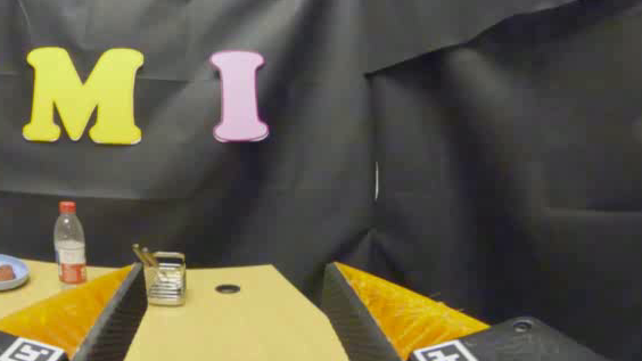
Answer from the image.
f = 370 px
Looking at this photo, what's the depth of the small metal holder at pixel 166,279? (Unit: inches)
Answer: 26
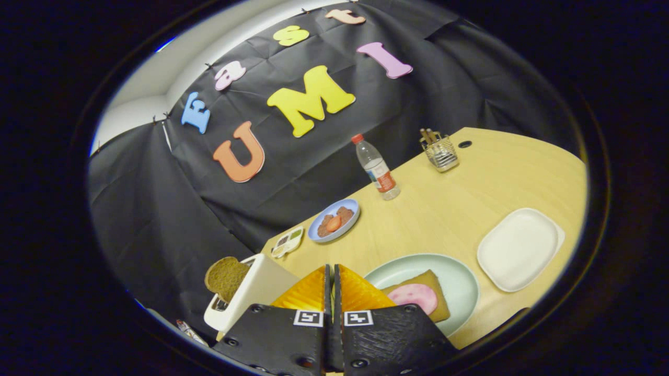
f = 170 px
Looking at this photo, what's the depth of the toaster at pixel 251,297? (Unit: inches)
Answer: 6
